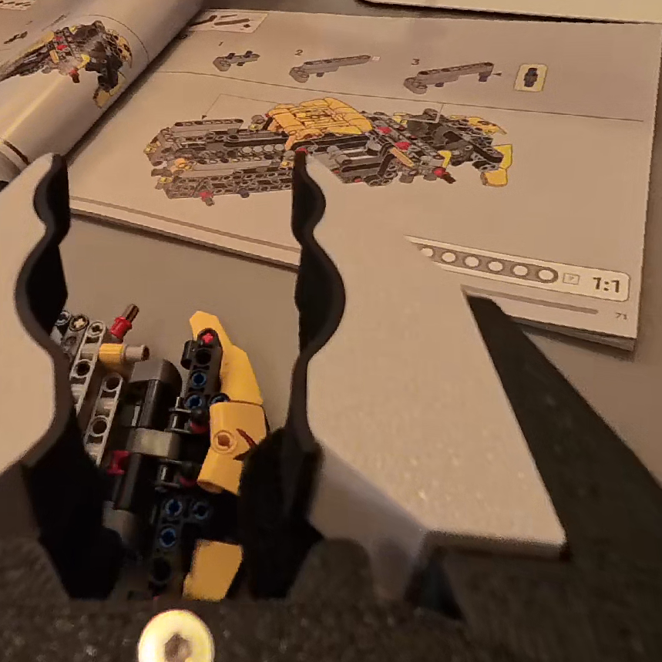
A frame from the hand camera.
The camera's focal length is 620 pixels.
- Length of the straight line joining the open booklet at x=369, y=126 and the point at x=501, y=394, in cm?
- That's roughly 23.8 cm.
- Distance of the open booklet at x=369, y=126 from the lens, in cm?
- Around 29.9 cm.
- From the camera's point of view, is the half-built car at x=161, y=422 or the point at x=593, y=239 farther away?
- The point at x=593, y=239 sits farther back.
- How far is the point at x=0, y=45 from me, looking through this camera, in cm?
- That's 38.1 cm.
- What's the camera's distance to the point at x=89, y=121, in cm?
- Close to 30.0 cm.
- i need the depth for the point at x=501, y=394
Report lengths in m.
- About 0.086 m.
